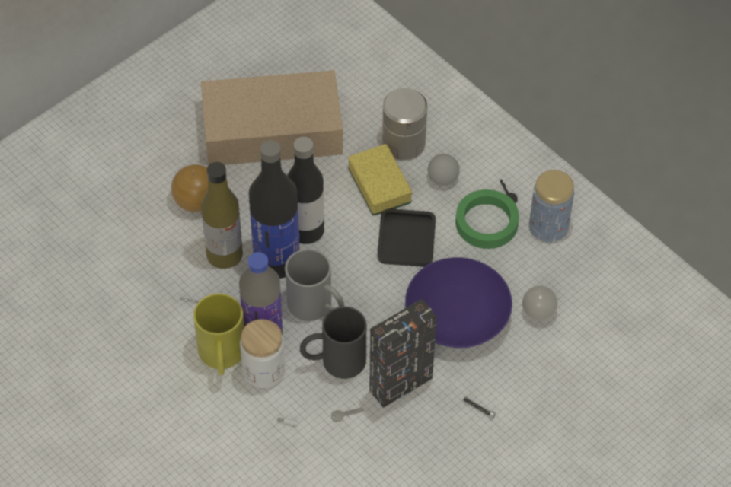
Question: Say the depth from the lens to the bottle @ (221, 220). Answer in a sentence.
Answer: The depth is 3.1m.

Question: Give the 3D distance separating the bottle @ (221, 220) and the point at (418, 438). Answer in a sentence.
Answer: It comes to 0.5m.

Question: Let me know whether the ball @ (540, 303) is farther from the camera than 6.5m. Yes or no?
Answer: No

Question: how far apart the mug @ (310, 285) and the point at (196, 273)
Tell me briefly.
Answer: ~0.2m

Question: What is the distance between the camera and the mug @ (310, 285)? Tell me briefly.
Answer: Approximately 3.0m.

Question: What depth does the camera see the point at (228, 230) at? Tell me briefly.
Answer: Approximately 3.1m.

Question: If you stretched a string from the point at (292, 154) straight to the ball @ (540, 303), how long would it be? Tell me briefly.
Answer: 0.5m or so.

